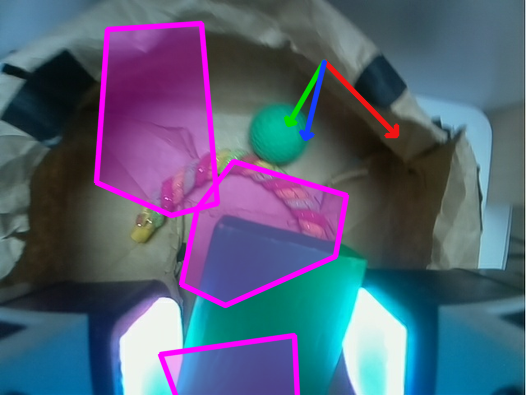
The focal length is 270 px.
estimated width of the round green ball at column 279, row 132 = 4 centimeters.
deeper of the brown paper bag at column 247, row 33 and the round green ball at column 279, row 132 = The round green ball.
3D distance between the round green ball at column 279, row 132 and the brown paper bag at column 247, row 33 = 7 centimeters.
